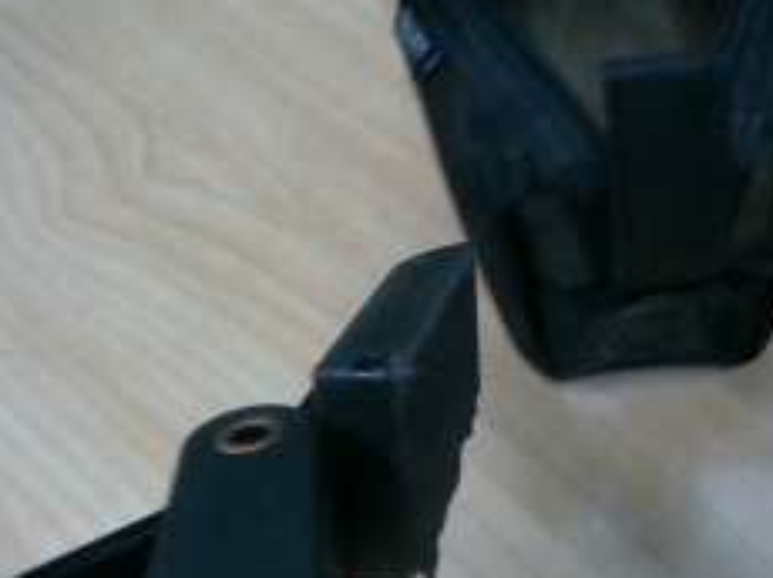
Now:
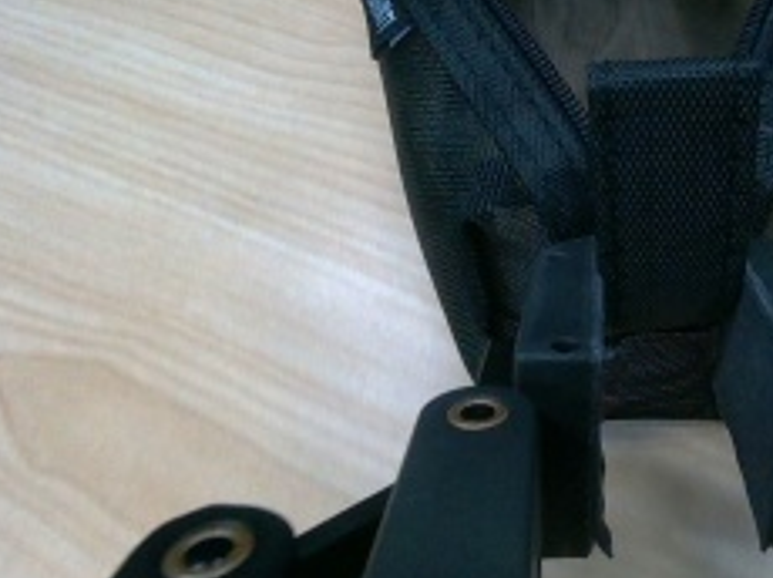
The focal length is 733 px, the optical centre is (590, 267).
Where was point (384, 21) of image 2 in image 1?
moved
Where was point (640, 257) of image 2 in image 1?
moved
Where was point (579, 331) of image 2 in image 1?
on the gripper
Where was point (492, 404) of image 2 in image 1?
on the gripper
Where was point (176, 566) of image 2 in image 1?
on the gripper
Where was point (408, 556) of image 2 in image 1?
on the gripper
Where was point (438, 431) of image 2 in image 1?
on the gripper
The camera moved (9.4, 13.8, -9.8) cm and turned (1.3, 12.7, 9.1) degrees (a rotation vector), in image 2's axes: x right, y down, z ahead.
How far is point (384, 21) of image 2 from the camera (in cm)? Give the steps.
Same point in image 1: it moved, so can't triangulate
Estimated depth ≈ 10.5 cm
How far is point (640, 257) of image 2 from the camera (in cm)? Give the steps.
Same point in image 1: it moved, so can't triangulate
Estimated depth ≈ 8.8 cm
